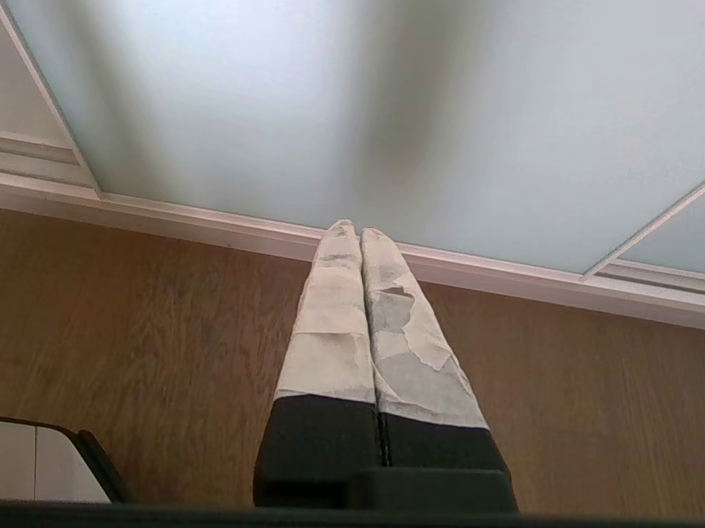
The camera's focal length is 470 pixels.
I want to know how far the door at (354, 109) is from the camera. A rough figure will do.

about 54 cm

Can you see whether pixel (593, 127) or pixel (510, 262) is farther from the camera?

pixel (510, 262)

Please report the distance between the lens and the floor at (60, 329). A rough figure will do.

about 72 cm

